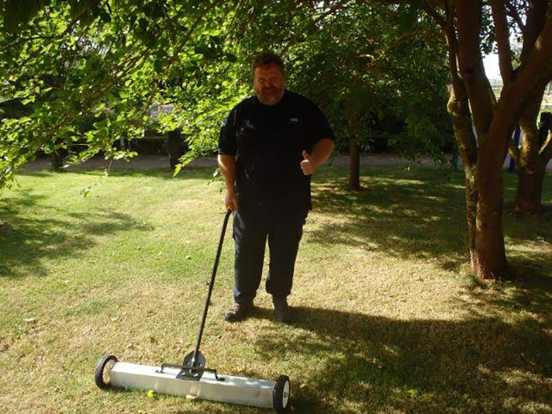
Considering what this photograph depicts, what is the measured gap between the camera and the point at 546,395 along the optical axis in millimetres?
3008

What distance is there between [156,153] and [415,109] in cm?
1198

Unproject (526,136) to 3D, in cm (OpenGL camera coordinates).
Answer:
(389, 109, -709)

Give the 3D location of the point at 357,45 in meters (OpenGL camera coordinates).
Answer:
(1.02, 2.04, -5.78)

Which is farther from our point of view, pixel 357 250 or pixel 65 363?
pixel 357 250

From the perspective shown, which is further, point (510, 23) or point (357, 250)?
point (510, 23)

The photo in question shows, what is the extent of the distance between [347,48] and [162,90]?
254 centimetres

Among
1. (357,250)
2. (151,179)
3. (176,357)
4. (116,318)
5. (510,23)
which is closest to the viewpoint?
(176,357)

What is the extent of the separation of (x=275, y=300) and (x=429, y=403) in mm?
1544

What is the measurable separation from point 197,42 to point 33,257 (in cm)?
395

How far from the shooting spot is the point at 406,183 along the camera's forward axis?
10578mm

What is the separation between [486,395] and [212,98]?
140 inches

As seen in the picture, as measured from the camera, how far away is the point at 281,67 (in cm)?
333

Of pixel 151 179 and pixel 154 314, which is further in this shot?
pixel 151 179

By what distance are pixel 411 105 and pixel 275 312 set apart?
3.98 meters

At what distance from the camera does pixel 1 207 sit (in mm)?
8633

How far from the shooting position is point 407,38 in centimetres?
597

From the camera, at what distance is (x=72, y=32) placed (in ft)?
11.9

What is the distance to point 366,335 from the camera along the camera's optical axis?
3.81m

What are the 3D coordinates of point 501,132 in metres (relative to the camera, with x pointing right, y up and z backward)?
(2.05, 0.67, -4.14)

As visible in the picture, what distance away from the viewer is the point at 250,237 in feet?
12.3

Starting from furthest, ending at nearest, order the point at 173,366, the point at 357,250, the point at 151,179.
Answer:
the point at 151,179 → the point at 357,250 → the point at 173,366

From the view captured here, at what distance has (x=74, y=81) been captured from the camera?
3.13m
